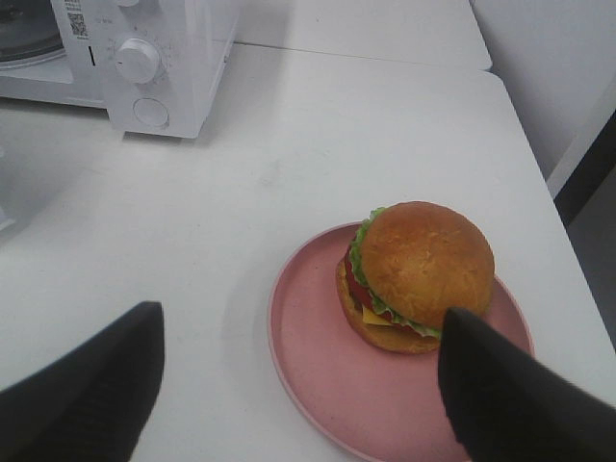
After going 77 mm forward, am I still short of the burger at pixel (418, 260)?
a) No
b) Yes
b

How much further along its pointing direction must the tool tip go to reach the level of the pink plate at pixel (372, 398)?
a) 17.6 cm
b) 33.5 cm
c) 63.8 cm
a

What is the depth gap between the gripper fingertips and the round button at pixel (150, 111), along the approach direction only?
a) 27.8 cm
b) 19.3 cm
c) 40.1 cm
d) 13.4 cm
c

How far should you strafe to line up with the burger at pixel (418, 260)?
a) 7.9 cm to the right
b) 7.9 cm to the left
a

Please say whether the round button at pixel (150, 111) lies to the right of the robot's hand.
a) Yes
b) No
b

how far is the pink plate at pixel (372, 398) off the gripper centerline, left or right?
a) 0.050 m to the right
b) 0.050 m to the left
a

